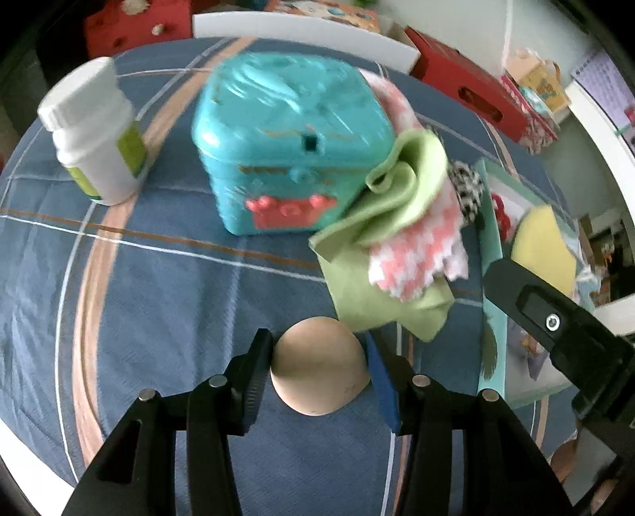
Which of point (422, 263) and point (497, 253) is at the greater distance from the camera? Point (497, 253)
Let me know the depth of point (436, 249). 12.3 centimetres
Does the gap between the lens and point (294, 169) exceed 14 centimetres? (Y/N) N
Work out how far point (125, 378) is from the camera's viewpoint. 10.1 centimetres
